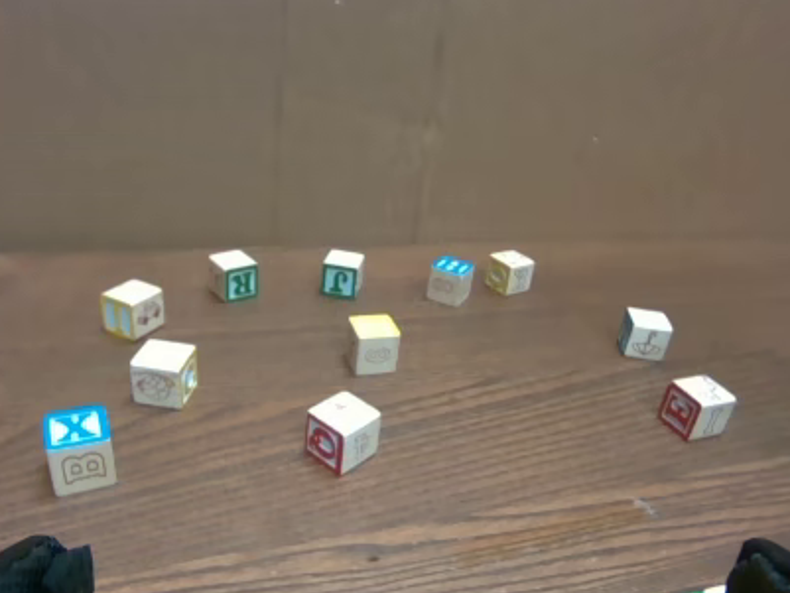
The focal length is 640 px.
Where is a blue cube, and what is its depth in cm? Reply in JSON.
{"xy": [79, 430], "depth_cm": 31.8}
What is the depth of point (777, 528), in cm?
36.0
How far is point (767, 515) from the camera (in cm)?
36.8
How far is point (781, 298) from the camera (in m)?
0.65
